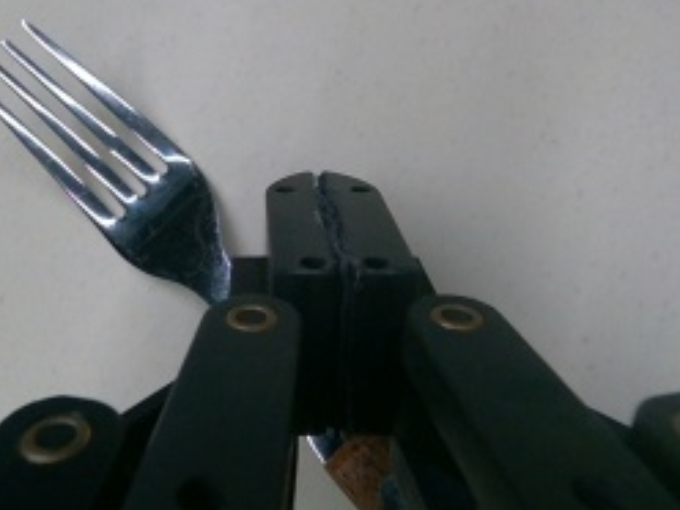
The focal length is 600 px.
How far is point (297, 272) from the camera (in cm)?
8.1
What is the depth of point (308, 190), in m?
0.107
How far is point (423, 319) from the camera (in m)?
0.075
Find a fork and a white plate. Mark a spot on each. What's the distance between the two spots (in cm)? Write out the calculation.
Fork: at (163, 226), depth ≈ 12.3 cm
White plate: at (577, 83), depth ≈ 10.5 cm
Gap in the image plane ≈ 8.0 cm
Depth gap = 12.3 - 10.5 = 1.8 cm
Total distance = √(gap in the image plane² + depth gap²) = √(8.0² + 1.8²) = 8.2 cm
